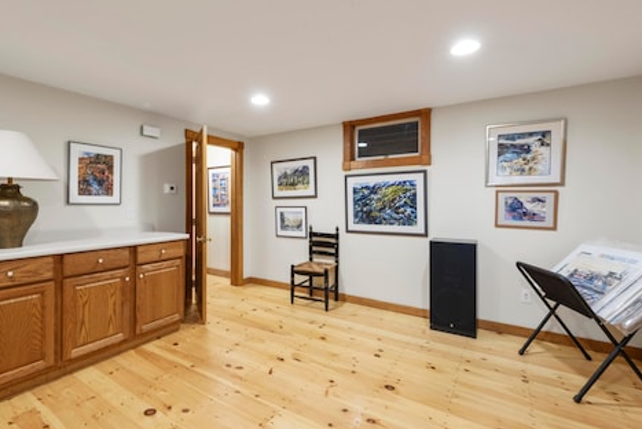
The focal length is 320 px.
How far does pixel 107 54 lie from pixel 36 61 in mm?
563

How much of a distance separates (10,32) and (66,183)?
1.30 m

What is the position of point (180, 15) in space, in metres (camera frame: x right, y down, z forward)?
(-0.76, -1.07, 1.60)

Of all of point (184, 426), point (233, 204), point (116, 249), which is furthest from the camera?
point (233, 204)

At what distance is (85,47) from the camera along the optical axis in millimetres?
1878

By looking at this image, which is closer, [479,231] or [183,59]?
[183,59]

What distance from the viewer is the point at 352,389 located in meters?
2.31

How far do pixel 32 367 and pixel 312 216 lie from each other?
3.06 m

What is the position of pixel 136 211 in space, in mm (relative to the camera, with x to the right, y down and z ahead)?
(-1930, -46, 3204)

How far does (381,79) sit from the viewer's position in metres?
2.62

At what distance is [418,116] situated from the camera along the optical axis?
139 inches

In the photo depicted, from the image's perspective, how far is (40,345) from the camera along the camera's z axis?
2099mm

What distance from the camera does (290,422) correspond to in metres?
1.95

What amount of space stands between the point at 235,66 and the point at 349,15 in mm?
979

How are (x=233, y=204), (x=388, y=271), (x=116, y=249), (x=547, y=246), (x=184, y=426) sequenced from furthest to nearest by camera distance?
(x=233, y=204) → (x=388, y=271) → (x=547, y=246) → (x=116, y=249) → (x=184, y=426)

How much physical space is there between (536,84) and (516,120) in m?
0.35

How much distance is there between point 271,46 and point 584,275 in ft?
8.76

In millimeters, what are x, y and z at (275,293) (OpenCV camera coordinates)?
(-651, 1062, 4469)

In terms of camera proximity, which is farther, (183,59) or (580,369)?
(580,369)

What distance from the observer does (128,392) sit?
2.15 m

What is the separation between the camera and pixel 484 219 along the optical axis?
3314 millimetres

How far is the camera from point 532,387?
2.43 m

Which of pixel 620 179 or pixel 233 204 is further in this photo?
pixel 233 204
